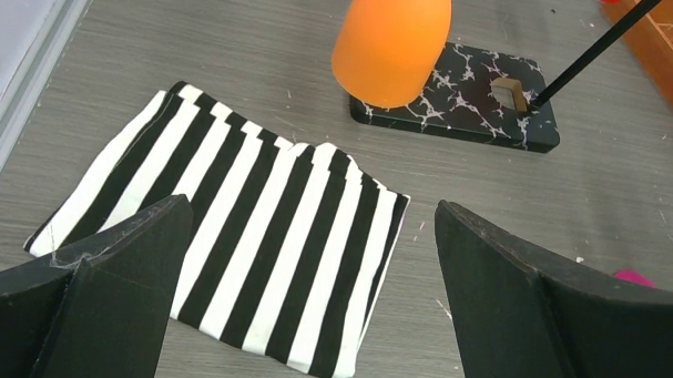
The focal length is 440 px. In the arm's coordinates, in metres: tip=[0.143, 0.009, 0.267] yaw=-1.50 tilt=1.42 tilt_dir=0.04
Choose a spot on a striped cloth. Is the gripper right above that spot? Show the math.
Striped cloth: at (297, 230)
Where the gripper would land: (255, 326)
Error right in the picture ≈ 0.033 m
Error up in the picture ≈ 0.088 m
Picture right, in the arm's axes = (cos(yaw), sin(yaw)) = (cos(-1.50), sin(-1.50)) = (0.071, -0.997)
Picture up, in the arm's axes = (-sin(yaw), cos(yaw)) = (0.997, 0.071)
Move = error right × picture right + error up × picture up = 0.033 × (0.071, -0.997) + 0.088 × (0.997, 0.071) = (0.090, -0.027) m
New position = tip + move = (0.143, 0.009) + (0.090, -0.027) = (0.233, -0.018) m
Length of the move = √(0.090² + (-0.027)²) = 0.094 m
Lined up (within 0.02 m)? 0.094 ≥ 0.02, so no
